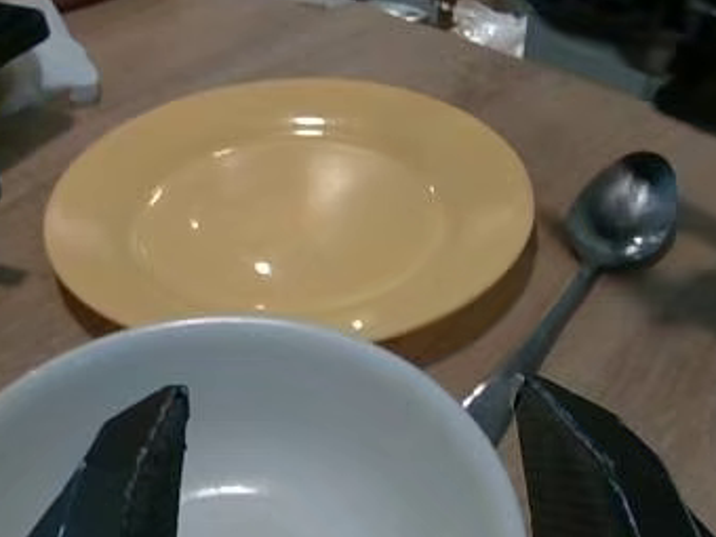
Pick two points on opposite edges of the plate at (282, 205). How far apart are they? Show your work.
True span ≈ 21.5 cm
Opposite edges: (52, 193), (532, 218)
Apparent span = √((532 - 52)² + (218 - 193)²) = 481 px
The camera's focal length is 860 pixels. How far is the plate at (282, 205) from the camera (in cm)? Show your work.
Distance from the camera = focal length × true span / apparent span = 860 × 21.5 / 481 = 38.4 cm
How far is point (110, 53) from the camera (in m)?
0.545
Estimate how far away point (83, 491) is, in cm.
8.3
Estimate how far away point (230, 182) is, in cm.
41.3
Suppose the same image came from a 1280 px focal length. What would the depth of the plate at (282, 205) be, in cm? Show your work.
Distance from the camera = focal length × true span / apparent span = 1280 × 21.5 / 481 = 57.2 cm
